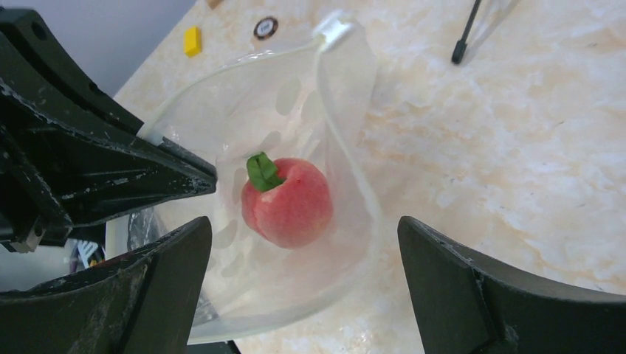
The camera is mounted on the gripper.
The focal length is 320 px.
Q1. Is the green leaf at (263, 172) within 3 centimeters of the gripper's line of approach?
A: No B: Yes
A1. A

Q2. distance camera the green leaf at (263, 172)
A: 22.3 centimeters B: 13.8 centimeters
A2. A

